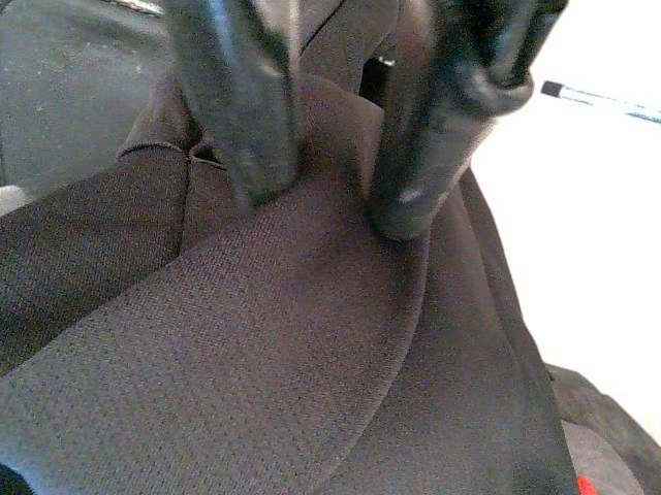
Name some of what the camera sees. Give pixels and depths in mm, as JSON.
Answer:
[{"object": "black garment", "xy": [259, 352], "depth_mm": 71}]

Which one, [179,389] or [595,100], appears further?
[595,100]

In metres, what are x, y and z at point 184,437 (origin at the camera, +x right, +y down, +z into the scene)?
(-0.021, 0.028, 0.062)

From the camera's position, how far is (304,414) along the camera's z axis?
71mm

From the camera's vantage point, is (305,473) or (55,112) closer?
(305,473)

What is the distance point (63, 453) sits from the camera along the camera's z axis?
58 millimetres

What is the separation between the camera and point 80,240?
0.078 metres

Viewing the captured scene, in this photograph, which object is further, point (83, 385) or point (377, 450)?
point (377, 450)

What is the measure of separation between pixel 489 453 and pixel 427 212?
0.061m

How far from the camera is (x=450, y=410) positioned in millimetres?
95

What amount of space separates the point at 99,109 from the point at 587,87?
0.671 m

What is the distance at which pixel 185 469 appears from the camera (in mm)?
61

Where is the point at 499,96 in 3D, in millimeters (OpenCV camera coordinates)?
(24, -22, 57)

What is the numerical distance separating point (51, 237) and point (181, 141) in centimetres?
3.5

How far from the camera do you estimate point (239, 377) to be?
0.223ft

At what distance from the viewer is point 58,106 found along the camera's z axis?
31.7 centimetres

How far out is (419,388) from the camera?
0.304 feet

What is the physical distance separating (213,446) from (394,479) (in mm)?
38
